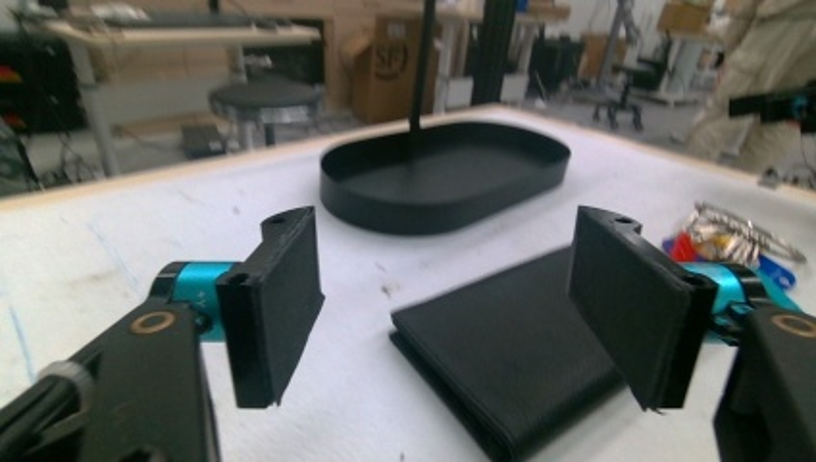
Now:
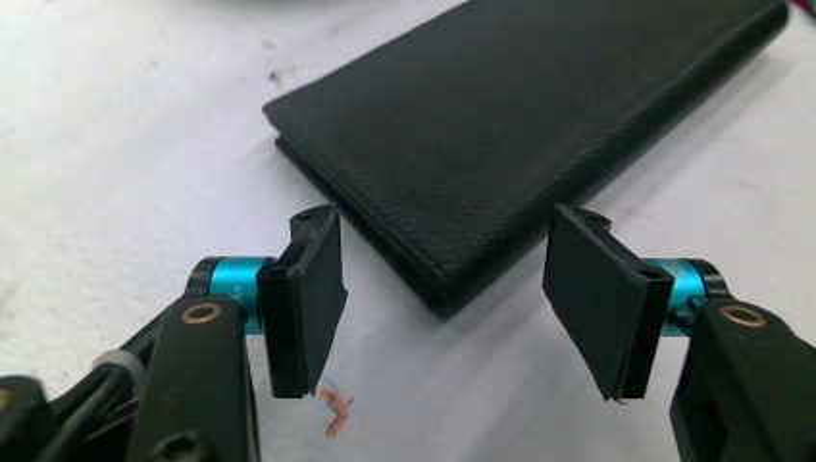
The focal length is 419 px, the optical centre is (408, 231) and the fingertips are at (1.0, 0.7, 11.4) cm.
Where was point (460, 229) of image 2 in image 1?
[521, 410]
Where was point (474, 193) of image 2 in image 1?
[528, 388]
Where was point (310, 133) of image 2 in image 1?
[422, 334]
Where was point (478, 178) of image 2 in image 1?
[530, 379]
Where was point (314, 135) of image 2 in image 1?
[424, 336]
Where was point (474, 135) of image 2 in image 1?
[527, 350]
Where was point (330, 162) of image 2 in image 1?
[435, 354]
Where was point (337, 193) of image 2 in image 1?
[438, 376]
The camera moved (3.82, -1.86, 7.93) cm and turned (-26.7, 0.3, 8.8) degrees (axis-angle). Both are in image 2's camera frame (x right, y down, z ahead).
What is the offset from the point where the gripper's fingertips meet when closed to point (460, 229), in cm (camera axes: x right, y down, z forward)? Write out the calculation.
In image 1: (521, 410)
Lens distortion: small
With the camera's turn undone = (521, 410) rotated by (26.7, -0.3, -8.8) degrees = (520, 188)
Shift in x = 520 - 460 = 60 px
Pixels from centre = 520 - 408 = 112 px
Depth = (focal length * move right - pixels from centre * move ahead) / shift = (419 * 3.82 - 112 * 7.93) / 60 = (1600.58 - 888.16) / 60 = 712.42 / 60 = 11.9 cm
Right of the camera = (x - centre x) * depth / focal length = (460 - 408) * 11.9 / 419 = 1.5 cm
Down from the camera = (y - centre y) * depth / focal length = (229 - 231) * 11.9 / 419 = -0.1 cm
Offset = (right, down, depth) - fingertips = (1.5, -0.1, 11.9) - (1.0, 0.7, 11.4) = (0.5, -0.8, 0.5) cm
Would closing now pinch that exact spot? maybe
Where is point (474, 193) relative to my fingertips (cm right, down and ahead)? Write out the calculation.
In image 1: (528, 388)
Lens distortion: small
With the camera's turn undone = (528, 388) rotated by (26.7, -0.3, -8.8) degrees = (527, 168)
Shift in x = 527 - 474 = 53 px
Pixels from centre = 527 - 408 = 119 px
Depth = (focal length * move right - pixels from centre * move ahead) / shift = (419 * 3.82 - 119 * 7.93) / 53 = (1600.58 - 943.67) / 53 = 656.91 / 53 = 12.4 cm
Right of the camera = (x - centre x) * depth / focal length = (474 - 408) * 12.4 / 419 = 2.0 cm
Down from the camera = (y - centre y) * depth / focal length = (193 - 231) * 12.4 / 419 = -1.1 cm
Offset = (right, down, depth) - fingertips = (2.0, -1.1, 12.4) - (1.0, 0.7, 11.4) = (1.0, -1.8, 1.0) cm
Would closing now pinch that exact spot? no
